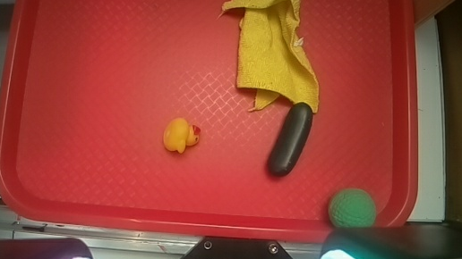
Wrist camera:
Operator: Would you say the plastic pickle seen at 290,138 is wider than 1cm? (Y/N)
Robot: Y
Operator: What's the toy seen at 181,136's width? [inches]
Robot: 1.3in
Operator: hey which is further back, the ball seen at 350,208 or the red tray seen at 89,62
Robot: The red tray
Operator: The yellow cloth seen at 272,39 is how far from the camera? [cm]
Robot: 29.0cm
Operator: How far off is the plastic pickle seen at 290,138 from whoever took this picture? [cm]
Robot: 27.0cm
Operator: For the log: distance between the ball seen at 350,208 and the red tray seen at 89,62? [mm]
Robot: 287mm
